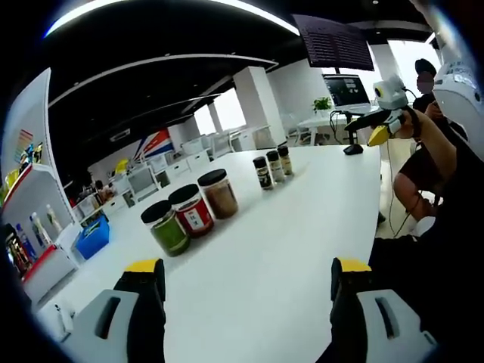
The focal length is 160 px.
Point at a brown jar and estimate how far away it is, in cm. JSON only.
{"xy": [215, 185], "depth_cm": 40.8}
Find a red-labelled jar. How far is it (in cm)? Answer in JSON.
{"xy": [189, 204], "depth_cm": 35.8}
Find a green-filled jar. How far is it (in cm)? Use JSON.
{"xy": [163, 224], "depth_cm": 31.0}
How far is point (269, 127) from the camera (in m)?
4.137
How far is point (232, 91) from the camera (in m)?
4.988
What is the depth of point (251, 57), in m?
3.196
